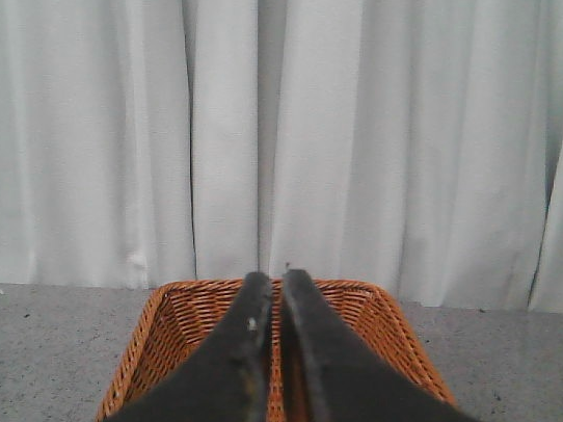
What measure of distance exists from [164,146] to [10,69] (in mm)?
212

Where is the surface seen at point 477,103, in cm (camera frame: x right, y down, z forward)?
(22.6, -12.4, 59.1)

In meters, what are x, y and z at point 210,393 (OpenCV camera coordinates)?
(-0.009, 0.023, 0.065)

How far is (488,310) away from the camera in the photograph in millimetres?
668

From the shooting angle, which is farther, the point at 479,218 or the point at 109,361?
the point at 479,218

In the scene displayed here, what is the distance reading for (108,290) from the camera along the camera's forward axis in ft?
2.201

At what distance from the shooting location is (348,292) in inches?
21.53

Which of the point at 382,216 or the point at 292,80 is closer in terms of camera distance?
the point at 292,80

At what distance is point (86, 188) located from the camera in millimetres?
642

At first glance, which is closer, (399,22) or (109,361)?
(109,361)

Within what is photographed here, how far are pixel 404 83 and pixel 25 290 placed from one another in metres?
0.541

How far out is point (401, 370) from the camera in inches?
17.09

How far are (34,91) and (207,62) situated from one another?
211 millimetres

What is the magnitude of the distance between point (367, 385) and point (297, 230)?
22.85 inches

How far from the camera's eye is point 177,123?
0.609m

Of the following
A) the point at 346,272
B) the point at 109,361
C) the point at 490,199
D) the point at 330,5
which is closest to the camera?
the point at 109,361

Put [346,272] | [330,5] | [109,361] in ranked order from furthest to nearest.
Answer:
[346,272] > [330,5] > [109,361]

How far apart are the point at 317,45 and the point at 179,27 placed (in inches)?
6.43

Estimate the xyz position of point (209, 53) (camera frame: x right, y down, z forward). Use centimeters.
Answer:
(-8.5, -18.5, 59.3)

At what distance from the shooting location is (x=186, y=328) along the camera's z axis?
0.530 meters

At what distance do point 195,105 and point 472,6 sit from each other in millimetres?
342

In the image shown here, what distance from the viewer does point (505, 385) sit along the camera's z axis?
51.2 centimetres

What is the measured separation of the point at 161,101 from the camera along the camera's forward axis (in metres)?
0.598
